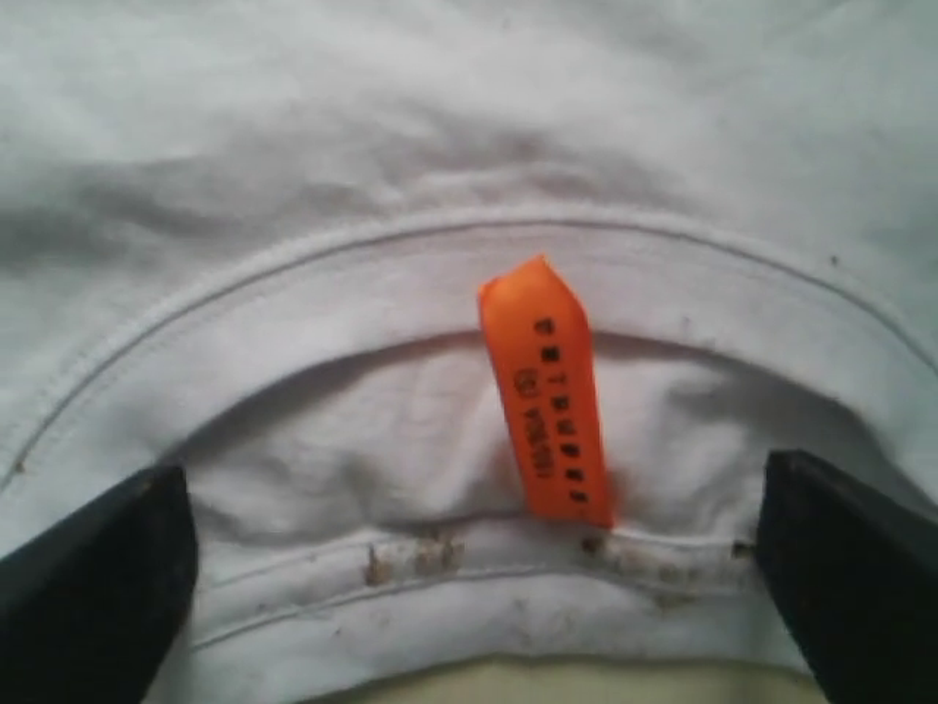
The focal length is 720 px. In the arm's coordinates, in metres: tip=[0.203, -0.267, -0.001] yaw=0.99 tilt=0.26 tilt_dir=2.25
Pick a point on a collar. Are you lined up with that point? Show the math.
Collar: pixel (441, 558)
Where the gripper would land: (475, 508)
Offset right in the picture ~ -0.006 m
Offset up in the picture ~ -0.010 m
Picture right, in the arm's axes = (cos(yaw), sin(yaw)) = (cos(0.99), sin(0.99)) = (0.549, 0.836)
Picture up, in the arm's axes = (-sin(yaw), cos(yaw)) = (-0.836, 0.549)
Move = offset right * picture right + offset up * picture up = -0.006 * (0.549, 0.836) + (-0.010) * (-0.836, 0.549) = (0.005, -0.011) m
New position = tip + move = (0.203, -0.267) + (0.005, -0.011) = (0.208, -0.278) m
Distance to move = sqrt(0.005**2 + (-0.011)**2) = 0.012 m
Lined up (within 0.02 m)? 0.012 < 0.02, so yes
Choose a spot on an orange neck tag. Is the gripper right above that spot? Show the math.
Orange neck tag: pixel (550, 398)
Where the gripper would land: (475, 508)
Offset right in the picture ~ 0.009 m
Offset up in the picture ~ 0.023 m
Picture right, in the arm's axes = (cos(yaw), sin(yaw)) = (cos(0.99), sin(0.99)) = (0.549, 0.836)
Picture up, in the arm's axes = (-sin(yaw), cos(yaw)) = (-0.836, 0.549)
Move = offset right * picture right + offset up * picture up = 0.009 * (0.549, 0.836) + 0.023 * (-0.836, 0.549) = (-0.014, 0.020) m
New position = tip + move = (0.203, -0.267) + (-0.014, 0.020) = (0.189, -0.247) m
Distance to move = sqrt((-0.014)**2 + 0.020**2) = 0.024 m
Lined up (within 0.02 m)? 0.024 >= 0.02, so no
